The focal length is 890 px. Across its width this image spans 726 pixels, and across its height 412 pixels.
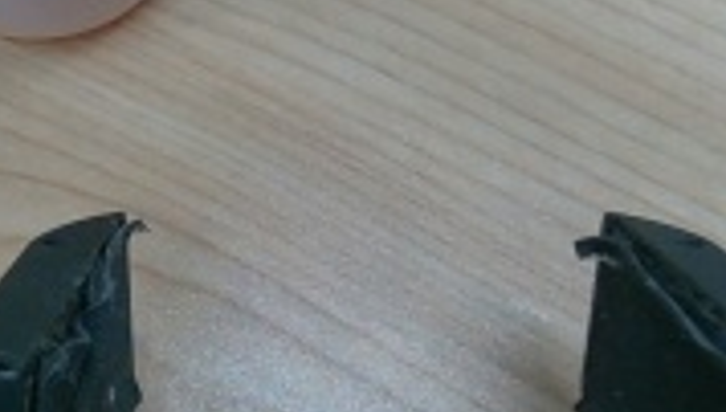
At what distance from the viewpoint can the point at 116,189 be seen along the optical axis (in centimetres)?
12.5

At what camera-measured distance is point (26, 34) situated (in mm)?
132

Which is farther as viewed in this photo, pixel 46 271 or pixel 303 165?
pixel 303 165

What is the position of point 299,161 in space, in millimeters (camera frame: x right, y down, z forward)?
(-10, -7, 130)

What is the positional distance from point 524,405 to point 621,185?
0.037 metres

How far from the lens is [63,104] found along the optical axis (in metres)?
0.132

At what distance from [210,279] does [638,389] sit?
0.190ft

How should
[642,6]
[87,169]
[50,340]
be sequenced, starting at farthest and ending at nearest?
[642,6]
[87,169]
[50,340]

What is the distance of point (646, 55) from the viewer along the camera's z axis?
0.144m

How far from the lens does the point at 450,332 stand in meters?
0.118

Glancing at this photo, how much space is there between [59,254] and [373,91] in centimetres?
6.5

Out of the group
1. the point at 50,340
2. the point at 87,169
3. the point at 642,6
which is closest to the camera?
the point at 50,340

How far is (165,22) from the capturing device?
14.1 cm

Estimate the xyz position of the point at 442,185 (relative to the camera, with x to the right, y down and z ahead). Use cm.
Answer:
(1.1, -0.3, 12.9)

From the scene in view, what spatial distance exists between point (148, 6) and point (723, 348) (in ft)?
0.336

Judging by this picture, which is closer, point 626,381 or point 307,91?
point 626,381

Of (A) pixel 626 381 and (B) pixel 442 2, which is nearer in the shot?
(A) pixel 626 381

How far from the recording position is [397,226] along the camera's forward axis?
0.126m

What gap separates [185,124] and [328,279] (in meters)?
0.033

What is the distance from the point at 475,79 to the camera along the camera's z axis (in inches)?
5.48

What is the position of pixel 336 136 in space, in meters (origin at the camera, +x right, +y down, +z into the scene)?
(-0.004, -0.010, 0.132)

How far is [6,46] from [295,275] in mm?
61

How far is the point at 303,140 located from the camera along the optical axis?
132mm
